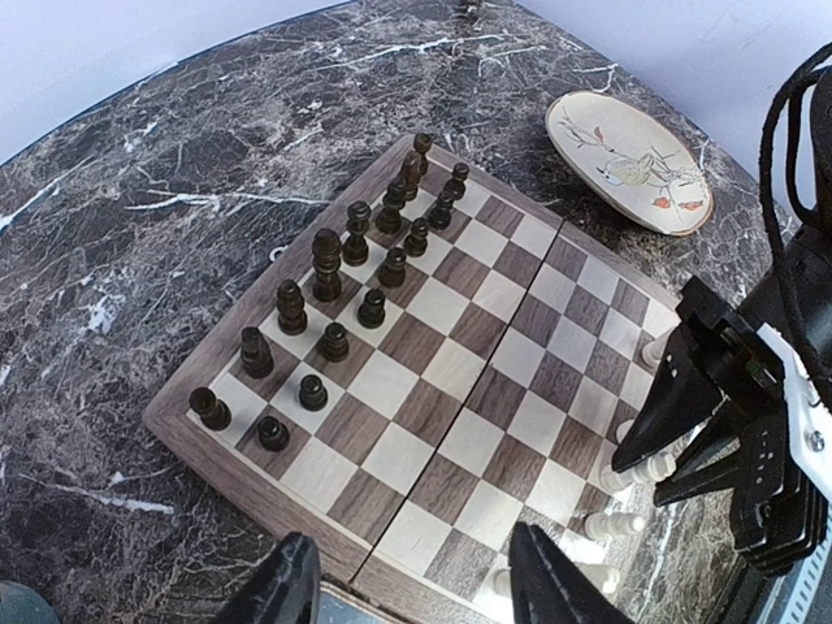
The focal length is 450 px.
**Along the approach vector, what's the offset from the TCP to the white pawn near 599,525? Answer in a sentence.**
Looking down the gripper's axis, the fingertips are behind the white pawn near 599,525 by 8.5 centimetres.

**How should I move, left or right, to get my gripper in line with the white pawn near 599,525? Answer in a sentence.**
Horizontally, the white pawn near 599,525 is offset from the gripper to the right.

